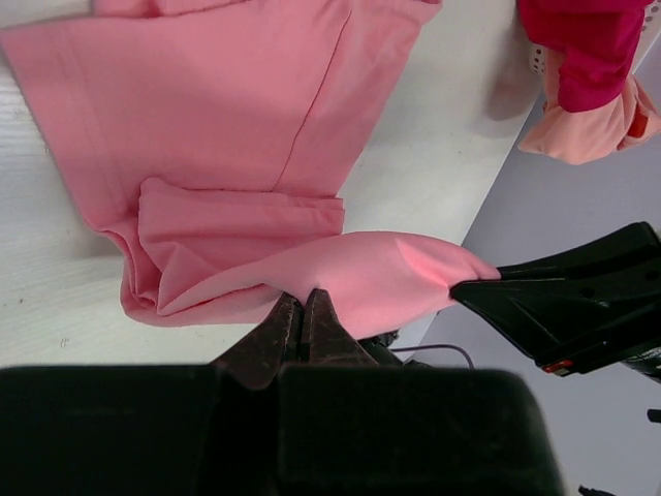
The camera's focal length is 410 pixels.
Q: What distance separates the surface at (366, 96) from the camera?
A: 30.4 cm.
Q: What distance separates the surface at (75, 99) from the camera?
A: 17.9 cm.
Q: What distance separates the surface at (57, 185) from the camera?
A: 19.5 cm.
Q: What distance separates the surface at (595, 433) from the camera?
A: 71.2 cm.
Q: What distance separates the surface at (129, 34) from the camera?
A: 18.0 cm.
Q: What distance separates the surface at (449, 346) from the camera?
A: 89.2 cm.
